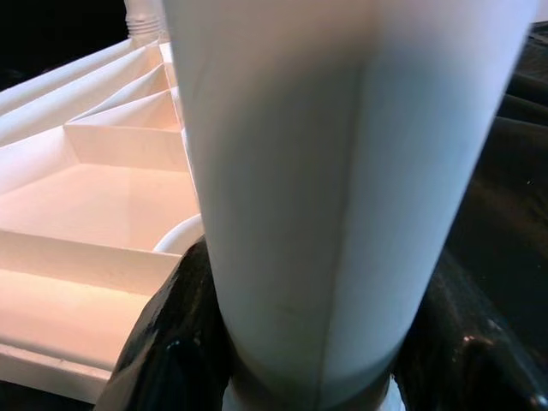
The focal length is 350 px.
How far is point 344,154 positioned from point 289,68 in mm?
14

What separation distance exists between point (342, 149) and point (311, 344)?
3.0 centimetres

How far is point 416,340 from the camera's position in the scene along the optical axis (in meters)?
0.06

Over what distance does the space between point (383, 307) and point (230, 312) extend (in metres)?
0.03

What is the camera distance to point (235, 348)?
6.4cm

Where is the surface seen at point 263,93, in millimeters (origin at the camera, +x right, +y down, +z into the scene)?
(-1, -14, 47)

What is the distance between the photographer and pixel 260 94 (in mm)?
47

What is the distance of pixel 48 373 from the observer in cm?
10.2

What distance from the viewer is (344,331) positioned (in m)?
0.05

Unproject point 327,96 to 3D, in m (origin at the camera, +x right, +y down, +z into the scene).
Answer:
(0.007, -0.014, 0.045)

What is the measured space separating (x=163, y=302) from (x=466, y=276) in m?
0.06

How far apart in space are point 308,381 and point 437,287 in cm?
2.7

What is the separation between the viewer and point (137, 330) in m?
0.06

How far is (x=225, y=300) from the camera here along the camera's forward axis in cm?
6.0

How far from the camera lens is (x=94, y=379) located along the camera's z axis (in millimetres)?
98

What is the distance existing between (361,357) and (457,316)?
1.7cm

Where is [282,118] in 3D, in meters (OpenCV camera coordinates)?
(0.001, -0.011, 0.047)

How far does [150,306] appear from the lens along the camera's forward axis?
0.207 feet
